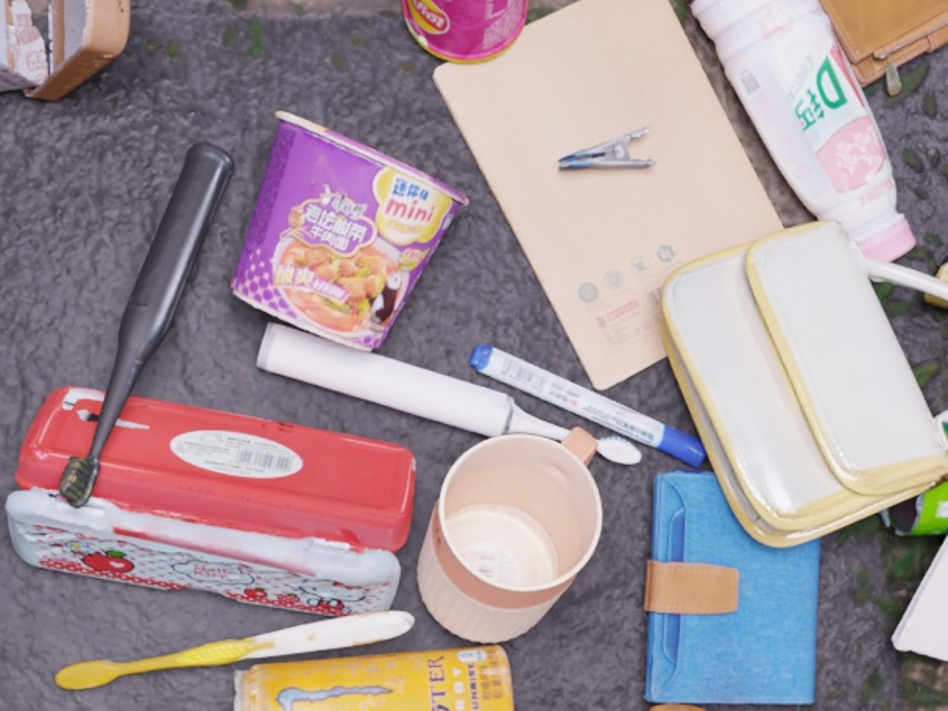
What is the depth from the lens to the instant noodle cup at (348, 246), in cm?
75.8
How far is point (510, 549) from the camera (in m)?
0.720
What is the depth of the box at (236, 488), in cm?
76.1
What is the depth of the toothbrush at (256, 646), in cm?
76.7
